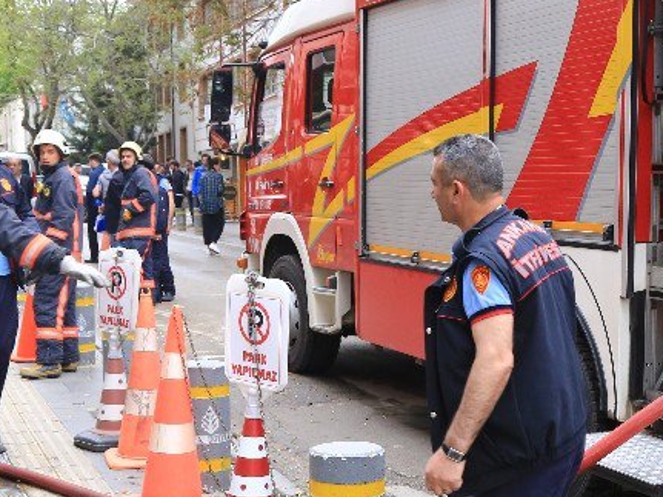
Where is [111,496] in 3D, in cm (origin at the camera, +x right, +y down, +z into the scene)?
(-102, 117, 594)

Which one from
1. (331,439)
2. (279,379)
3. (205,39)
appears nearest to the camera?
(279,379)

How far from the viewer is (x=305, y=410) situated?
884 centimetres

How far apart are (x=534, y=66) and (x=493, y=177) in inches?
109

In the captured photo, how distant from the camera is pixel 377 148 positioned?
8.14 m

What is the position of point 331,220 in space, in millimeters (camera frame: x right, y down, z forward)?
(6, -200, 9016)

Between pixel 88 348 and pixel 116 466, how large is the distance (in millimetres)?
4208

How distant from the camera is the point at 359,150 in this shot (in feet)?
27.6

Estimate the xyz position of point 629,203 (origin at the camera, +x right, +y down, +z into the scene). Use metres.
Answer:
(1.33, -0.20, 5.40)

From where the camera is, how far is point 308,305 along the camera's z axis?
9.50 metres

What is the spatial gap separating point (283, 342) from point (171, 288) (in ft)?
31.8

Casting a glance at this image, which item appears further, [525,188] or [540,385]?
[525,188]

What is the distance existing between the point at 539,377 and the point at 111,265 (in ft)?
15.5

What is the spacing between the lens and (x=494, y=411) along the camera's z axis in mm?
3427

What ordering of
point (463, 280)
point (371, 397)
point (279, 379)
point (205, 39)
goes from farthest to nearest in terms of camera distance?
point (205, 39) → point (371, 397) → point (279, 379) → point (463, 280)

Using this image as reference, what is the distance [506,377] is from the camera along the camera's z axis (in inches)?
132

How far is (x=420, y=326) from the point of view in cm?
752

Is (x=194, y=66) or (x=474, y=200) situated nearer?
(x=474, y=200)

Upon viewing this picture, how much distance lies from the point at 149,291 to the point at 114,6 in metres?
31.9

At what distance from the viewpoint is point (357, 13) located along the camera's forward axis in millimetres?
8306

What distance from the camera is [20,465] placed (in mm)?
6823

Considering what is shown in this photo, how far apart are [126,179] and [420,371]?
3.20 meters
